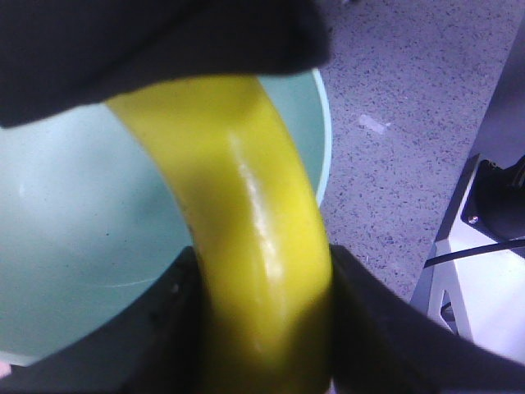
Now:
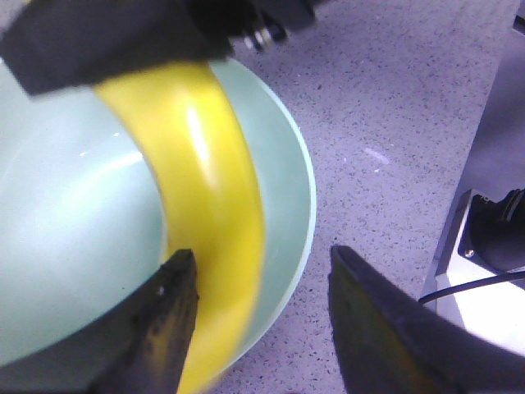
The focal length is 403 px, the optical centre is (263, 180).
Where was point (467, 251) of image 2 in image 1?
[471, 217]
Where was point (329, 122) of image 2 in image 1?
[339, 69]
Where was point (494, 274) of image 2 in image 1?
[495, 242]
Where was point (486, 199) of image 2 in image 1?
[494, 165]
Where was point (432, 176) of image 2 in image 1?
[447, 134]
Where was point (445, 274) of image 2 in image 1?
[446, 240]
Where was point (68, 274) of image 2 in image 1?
[47, 216]
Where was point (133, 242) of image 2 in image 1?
[121, 186]
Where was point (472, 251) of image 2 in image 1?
[476, 217]
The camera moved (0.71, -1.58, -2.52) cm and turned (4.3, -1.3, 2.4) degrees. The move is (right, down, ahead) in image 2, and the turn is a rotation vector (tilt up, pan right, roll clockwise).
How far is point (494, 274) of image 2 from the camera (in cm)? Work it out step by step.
In image 1: (495, 242)
Lens distortion: small
With the camera's turn undone = (495, 242) rotated by (-4.3, 1.3, -2.4) degrees = (514, 264)
Parallax in x = 514 - 494 = 20 px
Pixels from centre = 514 - 263 = 251 px
Depth = (focal length * move right - pixels from centre * move ahead) / parallax = (403 * 0.71 - 251 * (-2.52)) / 20 = (286.13 - (-632.52)) / 20 = 918.65 / 20 = 45.9 cm
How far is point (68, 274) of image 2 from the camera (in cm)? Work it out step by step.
In image 1: (47, 216)
Lens distortion: small
With the camera's turn undone = (47, 216) rotated by (-4.3, 1.3, -2.4) degrees = (59, 255)
Parallax in y = 255 - 274 = -19 px
Pixels from centre = 255 - 180 = 75 px
Depth = (focal length * move down - pixels from centre * move ahead) / parallax = (403 * (-1.58) - 75 * (-2.52)) / (-19) = (-636.74 - (-189)) / (-19) = -447.74 / (-19) = 23.6 cm
